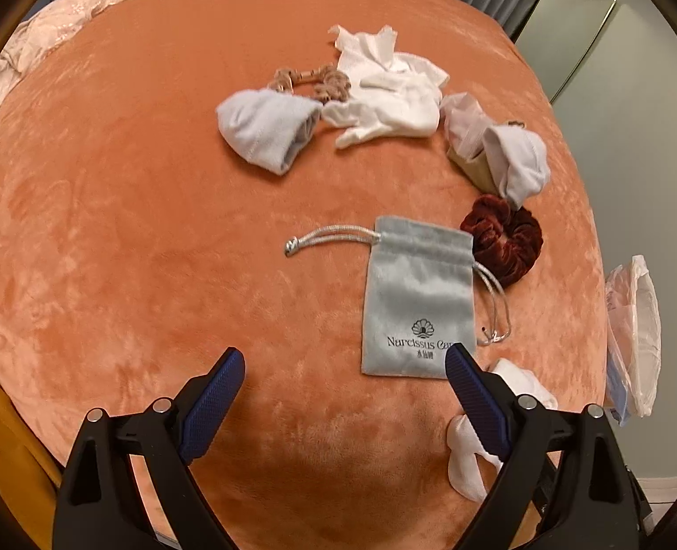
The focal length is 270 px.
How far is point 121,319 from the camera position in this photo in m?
0.125

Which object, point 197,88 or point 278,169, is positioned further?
point 197,88

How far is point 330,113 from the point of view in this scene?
0.606ft

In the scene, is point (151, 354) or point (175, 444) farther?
point (151, 354)

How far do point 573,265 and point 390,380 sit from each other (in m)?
0.244

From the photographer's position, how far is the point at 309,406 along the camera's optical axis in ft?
0.440

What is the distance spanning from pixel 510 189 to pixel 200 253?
0.222 m

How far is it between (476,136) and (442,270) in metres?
0.124

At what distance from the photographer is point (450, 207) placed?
0.199 metres

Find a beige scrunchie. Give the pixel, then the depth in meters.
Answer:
(305, 77), 0.212 meters

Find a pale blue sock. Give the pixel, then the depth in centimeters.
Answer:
[267, 129], 15.3 centimeters

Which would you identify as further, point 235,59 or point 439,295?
point 235,59

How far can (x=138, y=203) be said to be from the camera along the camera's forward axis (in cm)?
15.0

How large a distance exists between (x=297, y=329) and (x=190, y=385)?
72 mm

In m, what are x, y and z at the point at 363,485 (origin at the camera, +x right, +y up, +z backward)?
(0.014, -0.121, -0.122)

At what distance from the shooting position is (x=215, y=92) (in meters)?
0.197

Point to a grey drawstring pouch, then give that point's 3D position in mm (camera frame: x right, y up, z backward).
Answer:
(417, 302), at (48, -16, -159)

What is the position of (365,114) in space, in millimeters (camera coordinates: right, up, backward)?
(21, 131, -195)

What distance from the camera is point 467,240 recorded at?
167 millimetres

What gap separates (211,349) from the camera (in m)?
0.134

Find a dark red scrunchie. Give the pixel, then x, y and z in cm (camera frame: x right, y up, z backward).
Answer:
(506, 244), at (12.1, 2.1, -16.9)
